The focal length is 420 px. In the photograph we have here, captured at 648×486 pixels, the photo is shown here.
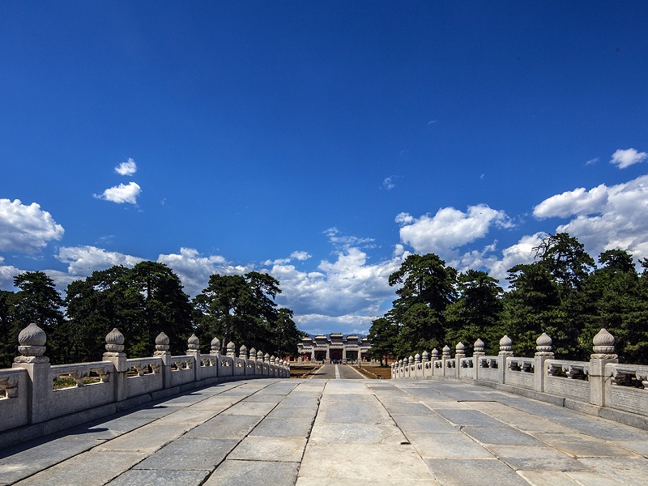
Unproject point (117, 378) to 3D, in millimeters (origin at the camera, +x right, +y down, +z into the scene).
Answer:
(-3942, 2604, 8162)

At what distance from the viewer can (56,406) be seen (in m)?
6.42

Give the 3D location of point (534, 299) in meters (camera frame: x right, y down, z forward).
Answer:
(11.10, 2.99, 22.13)

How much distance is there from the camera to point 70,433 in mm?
6152

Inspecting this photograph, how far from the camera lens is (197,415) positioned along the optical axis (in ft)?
24.8

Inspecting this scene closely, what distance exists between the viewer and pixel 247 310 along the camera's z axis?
3847cm

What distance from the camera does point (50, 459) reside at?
484cm

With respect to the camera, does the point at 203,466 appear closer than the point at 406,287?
Yes

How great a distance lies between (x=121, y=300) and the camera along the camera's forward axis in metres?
30.4

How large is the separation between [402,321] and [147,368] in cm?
2624

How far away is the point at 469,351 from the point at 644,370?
23.2 meters

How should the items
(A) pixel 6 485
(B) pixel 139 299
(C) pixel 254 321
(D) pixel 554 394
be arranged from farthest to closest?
(C) pixel 254 321 > (B) pixel 139 299 > (D) pixel 554 394 > (A) pixel 6 485

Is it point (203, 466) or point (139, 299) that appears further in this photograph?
point (139, 299)

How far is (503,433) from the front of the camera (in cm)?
616

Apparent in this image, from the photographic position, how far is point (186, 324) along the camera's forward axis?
120ft

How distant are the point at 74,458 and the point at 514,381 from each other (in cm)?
1055

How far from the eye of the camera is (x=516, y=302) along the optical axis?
82.3 ft

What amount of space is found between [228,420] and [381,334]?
143 ft

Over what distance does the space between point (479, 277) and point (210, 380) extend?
20.0 metres

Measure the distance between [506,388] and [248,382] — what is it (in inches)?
341

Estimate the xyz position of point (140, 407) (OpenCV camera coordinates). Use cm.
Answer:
(-367, 331, 852)

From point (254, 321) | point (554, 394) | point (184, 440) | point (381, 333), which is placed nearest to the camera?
point (184, 440)

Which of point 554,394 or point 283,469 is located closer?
point 283,469
